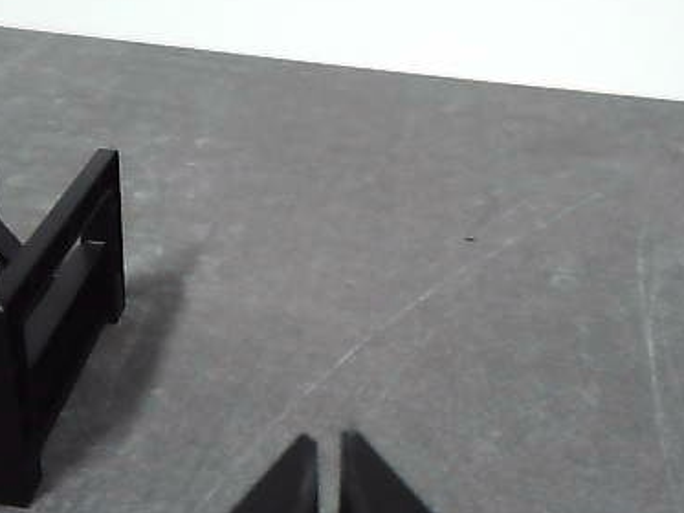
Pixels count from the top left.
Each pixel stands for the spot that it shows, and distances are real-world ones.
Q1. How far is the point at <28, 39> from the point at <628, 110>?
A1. 500mm

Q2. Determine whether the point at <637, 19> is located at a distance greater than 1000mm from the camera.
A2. Nope

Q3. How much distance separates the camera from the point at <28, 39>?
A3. 687mm

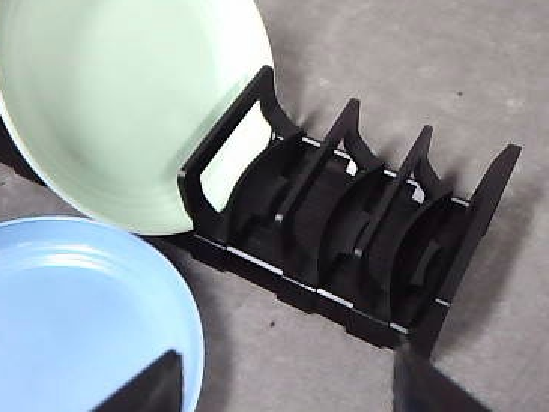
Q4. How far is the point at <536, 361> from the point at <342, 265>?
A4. 125mm

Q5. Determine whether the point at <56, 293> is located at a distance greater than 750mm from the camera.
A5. Nope

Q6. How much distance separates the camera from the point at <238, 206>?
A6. 427mm

